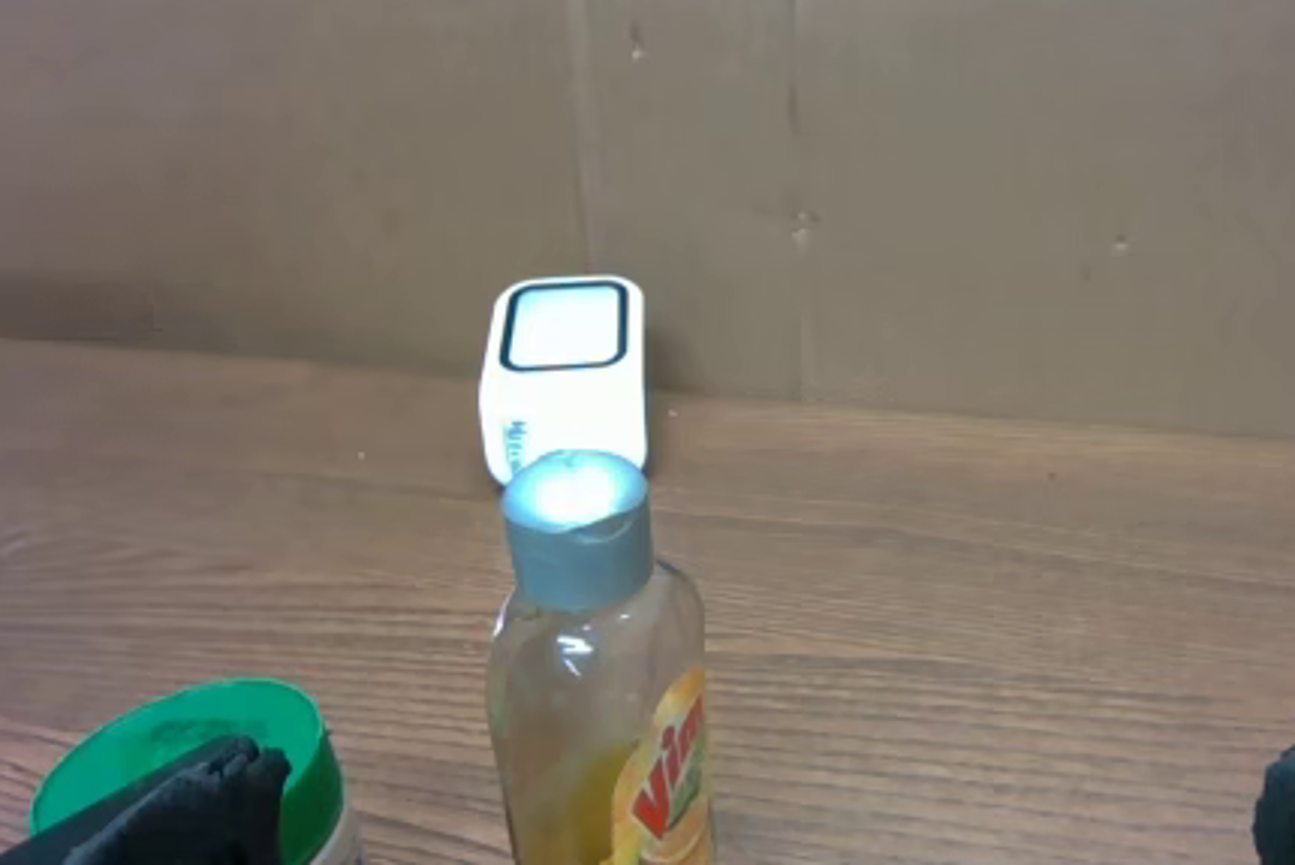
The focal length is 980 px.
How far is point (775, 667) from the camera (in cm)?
40.6
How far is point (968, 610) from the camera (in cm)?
44.1
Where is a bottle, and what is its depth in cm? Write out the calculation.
Location: (597, 676)
Edges: (493, 728), (702, 709)
Size in pixels = sqrt((702 - 493)**2 + (728 - 709)**2) = 210 px
Actual size ~ 4.7 cm
Distance = focal length * actual size / size in pixels = 980 * 4.7 / 210 = 21.9 cm
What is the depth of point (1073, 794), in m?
0.341
